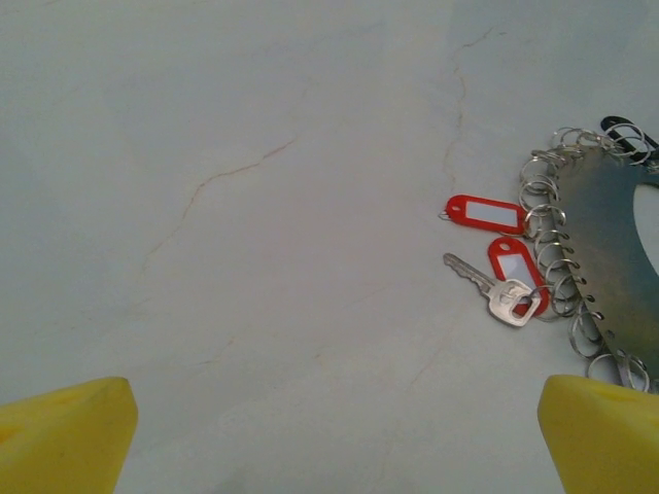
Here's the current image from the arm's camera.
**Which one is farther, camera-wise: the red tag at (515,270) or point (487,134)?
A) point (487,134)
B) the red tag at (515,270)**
A

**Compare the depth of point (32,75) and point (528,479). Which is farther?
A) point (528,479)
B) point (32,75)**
B

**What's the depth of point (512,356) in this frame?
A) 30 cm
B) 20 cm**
B

